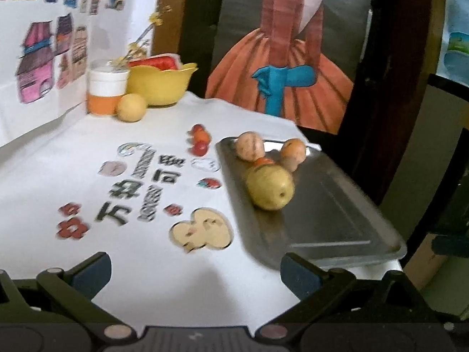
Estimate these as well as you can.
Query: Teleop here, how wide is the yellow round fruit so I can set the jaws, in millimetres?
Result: About 57 mm.
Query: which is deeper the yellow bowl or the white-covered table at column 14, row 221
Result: The yellow bowl.
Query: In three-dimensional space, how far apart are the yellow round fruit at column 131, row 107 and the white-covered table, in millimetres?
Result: About 323 mm.
